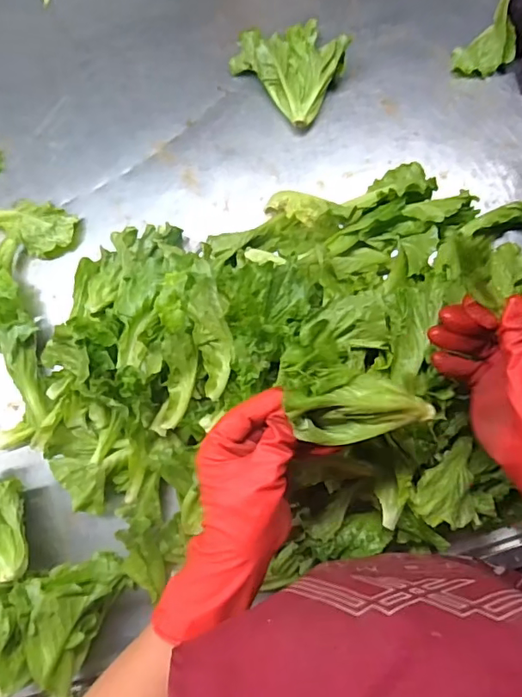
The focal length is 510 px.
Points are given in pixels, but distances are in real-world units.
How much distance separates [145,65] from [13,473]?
17.93 inches

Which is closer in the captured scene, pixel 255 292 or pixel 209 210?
pixel 255 292

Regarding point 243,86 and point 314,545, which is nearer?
point 314,545

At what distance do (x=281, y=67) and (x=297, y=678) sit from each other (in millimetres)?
522

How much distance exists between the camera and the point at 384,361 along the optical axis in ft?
1.349

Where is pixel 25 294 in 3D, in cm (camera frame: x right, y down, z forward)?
(-24.5, -5.5, 53.5)

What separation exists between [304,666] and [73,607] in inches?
10.18

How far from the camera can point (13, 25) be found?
1.963ft

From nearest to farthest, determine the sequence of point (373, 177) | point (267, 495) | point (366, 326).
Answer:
1. point (267, 495)
2. point (366, 326)
3. point (373, 177)

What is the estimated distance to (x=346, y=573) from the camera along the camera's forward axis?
319mm

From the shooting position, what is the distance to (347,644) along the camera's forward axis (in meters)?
0.242

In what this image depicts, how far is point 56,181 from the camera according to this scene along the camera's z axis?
548 millimetres

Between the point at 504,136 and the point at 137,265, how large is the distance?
1.242 ft

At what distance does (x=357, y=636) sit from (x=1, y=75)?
2.140 feet

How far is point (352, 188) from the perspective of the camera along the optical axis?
20.56 inches

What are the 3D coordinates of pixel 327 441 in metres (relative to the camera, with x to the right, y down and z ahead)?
(0.042, 0.060, 0.322)

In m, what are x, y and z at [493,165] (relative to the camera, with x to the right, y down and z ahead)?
(0.227, -0.177, 0.519)

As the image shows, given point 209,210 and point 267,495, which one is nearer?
point 267,495

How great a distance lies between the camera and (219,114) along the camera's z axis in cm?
55.1

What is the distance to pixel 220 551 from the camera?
1.049 feet

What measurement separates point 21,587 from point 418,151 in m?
0.544

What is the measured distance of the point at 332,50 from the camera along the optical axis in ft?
1.713

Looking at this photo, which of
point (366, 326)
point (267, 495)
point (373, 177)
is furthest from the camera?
point (373, 177)
